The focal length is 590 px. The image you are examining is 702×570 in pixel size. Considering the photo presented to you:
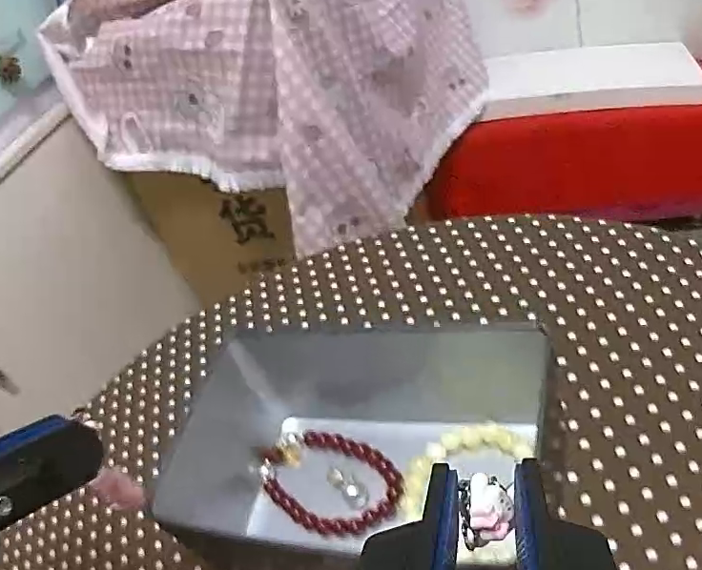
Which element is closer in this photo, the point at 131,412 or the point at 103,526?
the point at 103,526

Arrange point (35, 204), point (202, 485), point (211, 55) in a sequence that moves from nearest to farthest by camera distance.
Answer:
point (202, 485), point (211, 55), point (35, 204)

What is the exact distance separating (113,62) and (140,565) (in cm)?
86.6

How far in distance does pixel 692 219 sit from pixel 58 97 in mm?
1471

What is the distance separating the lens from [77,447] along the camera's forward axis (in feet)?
0.520

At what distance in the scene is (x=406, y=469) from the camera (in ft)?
0.845

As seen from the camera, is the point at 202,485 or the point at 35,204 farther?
the point at 35,204

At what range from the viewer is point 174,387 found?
1.195 ft

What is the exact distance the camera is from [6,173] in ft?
2.792

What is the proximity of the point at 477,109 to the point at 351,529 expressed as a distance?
1163 mm

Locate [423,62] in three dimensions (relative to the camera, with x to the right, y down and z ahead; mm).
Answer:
(131, -460, 1153)

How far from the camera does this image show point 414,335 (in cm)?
23.1

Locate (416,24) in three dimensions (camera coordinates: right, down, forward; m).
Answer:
(0.110, -0.532, 1.117)

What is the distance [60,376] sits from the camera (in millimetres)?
922

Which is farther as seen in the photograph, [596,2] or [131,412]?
[596,2]

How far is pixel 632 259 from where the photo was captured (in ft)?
1.010

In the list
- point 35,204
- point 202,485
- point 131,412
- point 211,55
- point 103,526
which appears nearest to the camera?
point 202,485

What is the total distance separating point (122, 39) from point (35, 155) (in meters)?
0.238

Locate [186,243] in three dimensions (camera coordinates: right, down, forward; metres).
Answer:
(-0.339, -0.088, 1.176)

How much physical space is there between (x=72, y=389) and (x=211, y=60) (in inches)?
22.97

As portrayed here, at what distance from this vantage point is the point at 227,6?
2.584 ft

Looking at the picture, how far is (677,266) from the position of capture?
29.3 cm

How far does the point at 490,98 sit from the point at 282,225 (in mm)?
564
